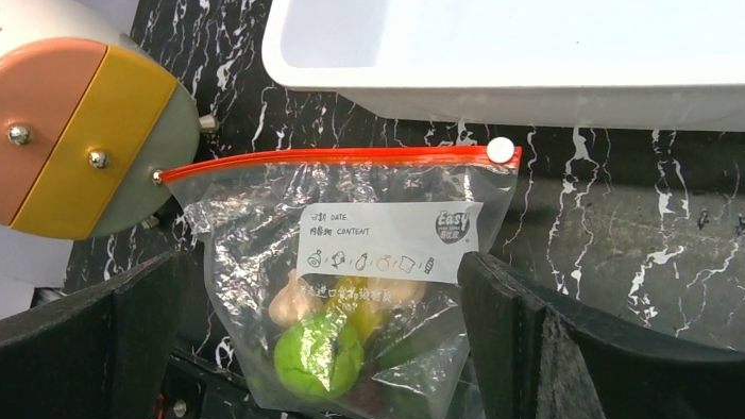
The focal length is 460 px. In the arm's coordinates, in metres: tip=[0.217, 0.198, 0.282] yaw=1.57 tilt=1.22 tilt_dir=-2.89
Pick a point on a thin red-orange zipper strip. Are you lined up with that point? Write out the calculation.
Thin red-orange zipper strip: pixel (427, 155)
Spot straight below the gripper: (516, 301)
Offset right in the picture ≈ -0.020 m
Offset up in the picture ≈ 0.089 m
Picture right, in the arm's axes = (cos(yaw), sin(yaw)) = (cos(1.57), sin(1.57)) = (0.001, 1.000)
Picture up, in the arm's axes = (-sin(yaw), cos(yaw)) = (-1.000, 0.001)
Move = offset right · picture right + offset up · picture up = -0.020 · (0.001, 1.000) + 0.089 · (-1.000, 0.001) = (-0.089, -0.020) m
Target = tip + move = (0.217, 0.198) + (-0.089, -0.020) = (0.128, 0.178) m
Length of the move = √((-0.089)² + (-0.020)²) = 0.091 m
Lined up (within 0.02 m)? 0.091 ≥ 0.02, so no
